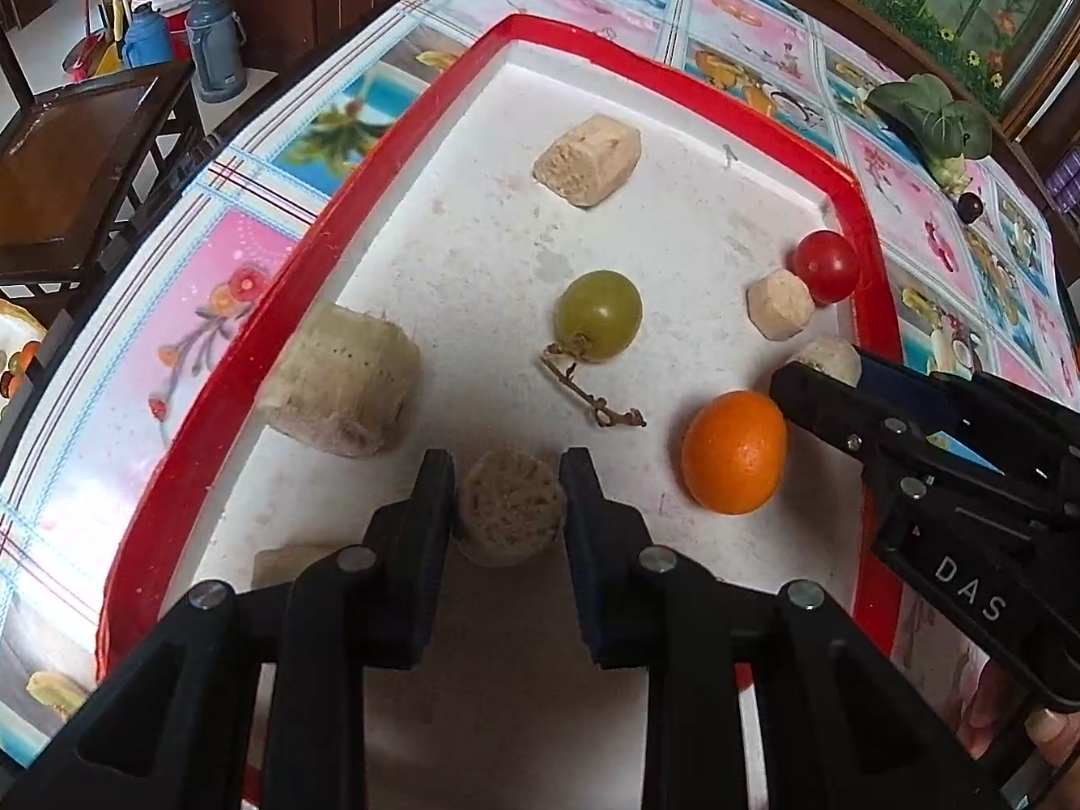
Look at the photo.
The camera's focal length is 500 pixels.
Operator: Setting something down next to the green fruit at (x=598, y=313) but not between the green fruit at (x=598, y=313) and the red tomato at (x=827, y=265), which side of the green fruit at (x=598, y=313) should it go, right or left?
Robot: left
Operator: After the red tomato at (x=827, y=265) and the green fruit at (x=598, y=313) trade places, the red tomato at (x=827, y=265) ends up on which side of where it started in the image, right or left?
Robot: left
